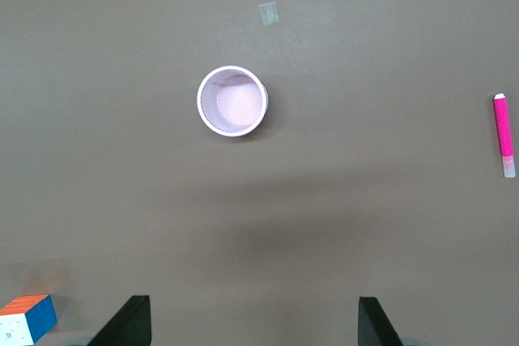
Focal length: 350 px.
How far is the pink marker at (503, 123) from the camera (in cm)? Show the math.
Actual span ≈ 13.3 cm
Edge pixels: (499, 94), (511, 177)
Apparent span = √((511 - 499)² + (177 - 94)²) = 84 px
Distance from the camera = focal length × actual span / apparent span = 350 × 13.3 / 84 = 55.4 cm
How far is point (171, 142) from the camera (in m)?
0.567
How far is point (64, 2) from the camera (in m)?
0.528
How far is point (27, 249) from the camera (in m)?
0.617
